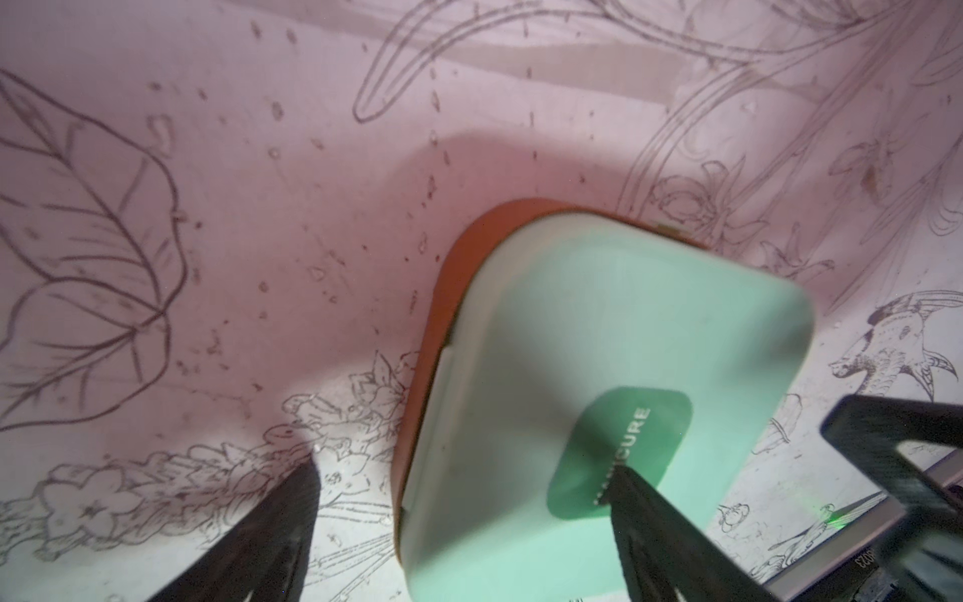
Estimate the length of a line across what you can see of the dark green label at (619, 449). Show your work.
Physical size ≈ 4.0 cm
Endpoints: (584, 518), (651, 388)
Size in pixels = √((651 − 584)² + (518 − 388)²) = 146 px
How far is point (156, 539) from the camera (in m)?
0.089
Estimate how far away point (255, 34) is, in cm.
6.1
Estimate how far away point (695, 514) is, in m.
0.113
